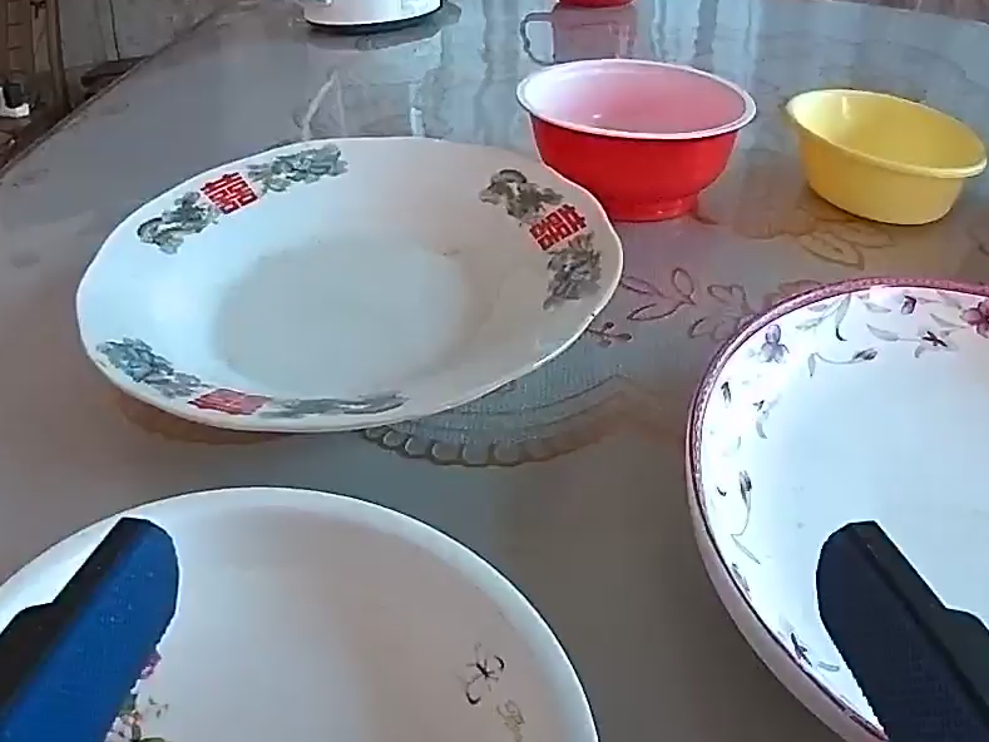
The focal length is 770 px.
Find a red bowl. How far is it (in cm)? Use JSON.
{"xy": [678, 148], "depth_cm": 32.7}
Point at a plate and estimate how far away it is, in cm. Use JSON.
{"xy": [330, 283], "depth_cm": 30.7}
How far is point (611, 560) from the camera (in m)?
0.203
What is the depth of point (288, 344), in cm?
27.6
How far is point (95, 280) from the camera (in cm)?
25.9
